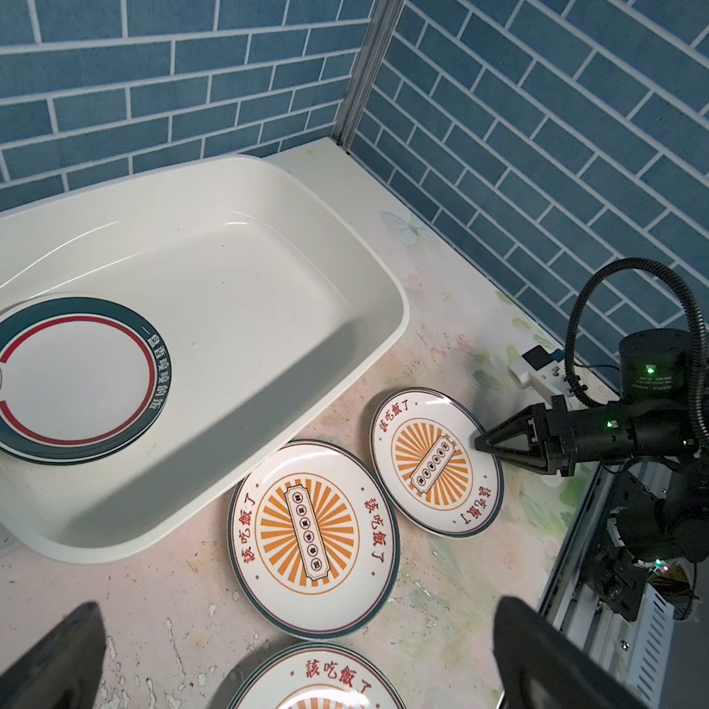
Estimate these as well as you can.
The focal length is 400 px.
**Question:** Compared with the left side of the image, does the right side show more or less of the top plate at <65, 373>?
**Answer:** less

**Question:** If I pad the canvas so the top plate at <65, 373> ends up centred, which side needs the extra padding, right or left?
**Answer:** left

